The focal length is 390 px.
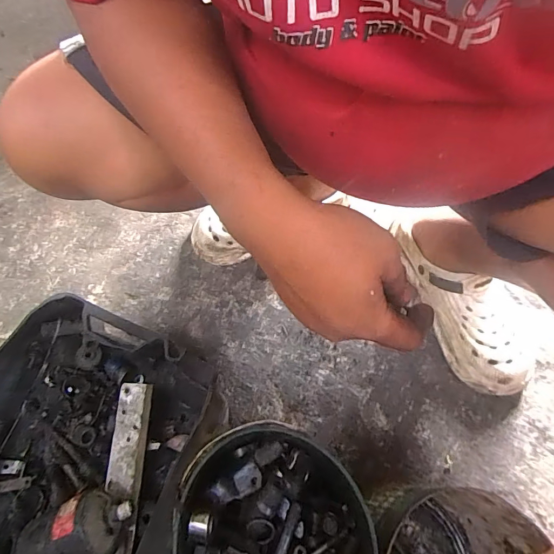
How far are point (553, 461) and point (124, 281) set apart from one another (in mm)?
685

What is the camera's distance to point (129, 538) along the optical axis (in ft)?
1.626

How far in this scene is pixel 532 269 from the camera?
0.438 metres

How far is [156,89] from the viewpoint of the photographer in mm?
269

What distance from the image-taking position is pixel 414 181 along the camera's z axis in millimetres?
306

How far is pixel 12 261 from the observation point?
0.668 metres

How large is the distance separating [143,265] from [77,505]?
36.2 centimetres

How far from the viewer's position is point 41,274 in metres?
0.662

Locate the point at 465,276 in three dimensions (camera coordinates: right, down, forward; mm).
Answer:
(265, -5, 581)

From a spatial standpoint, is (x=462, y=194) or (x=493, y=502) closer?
(x=462, y=194)

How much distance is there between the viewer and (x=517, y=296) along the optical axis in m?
0.690

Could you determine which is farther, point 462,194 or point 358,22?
point 462,194

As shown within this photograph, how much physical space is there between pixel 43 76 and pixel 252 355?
0.465m

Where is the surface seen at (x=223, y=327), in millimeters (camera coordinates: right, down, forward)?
(-90, 79, 645)

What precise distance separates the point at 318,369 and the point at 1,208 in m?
0.668

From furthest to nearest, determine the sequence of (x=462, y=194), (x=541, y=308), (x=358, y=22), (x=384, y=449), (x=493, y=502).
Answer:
(x=541, y=308)
(x=384, y=449)
(x=493, y=502)
(x=462, y=194)
(x=358, y=22)

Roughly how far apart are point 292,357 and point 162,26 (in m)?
0.492

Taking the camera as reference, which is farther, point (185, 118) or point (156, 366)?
point (156, 366)

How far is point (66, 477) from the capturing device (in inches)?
20.47

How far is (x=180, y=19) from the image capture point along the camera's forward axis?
271 mm

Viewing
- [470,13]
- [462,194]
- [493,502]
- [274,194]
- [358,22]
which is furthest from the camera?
[493,502]

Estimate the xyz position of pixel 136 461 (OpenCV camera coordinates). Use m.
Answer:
(-0.182, 0.234, 0.518)

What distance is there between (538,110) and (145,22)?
26.7 centimetres
